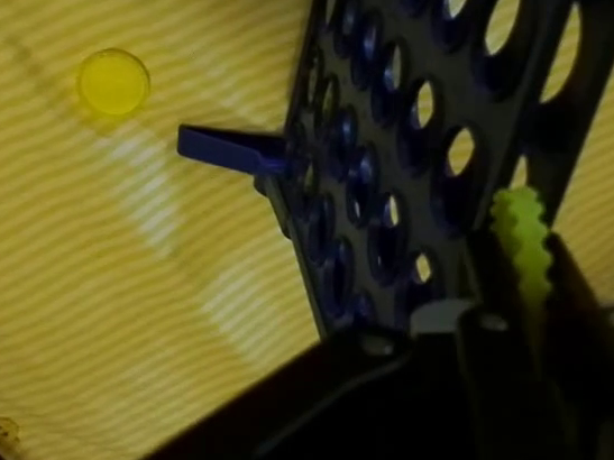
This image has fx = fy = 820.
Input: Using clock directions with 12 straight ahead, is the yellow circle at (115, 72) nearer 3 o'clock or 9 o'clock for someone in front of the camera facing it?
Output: 3 o'clock
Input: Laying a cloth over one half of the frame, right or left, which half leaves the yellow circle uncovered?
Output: right
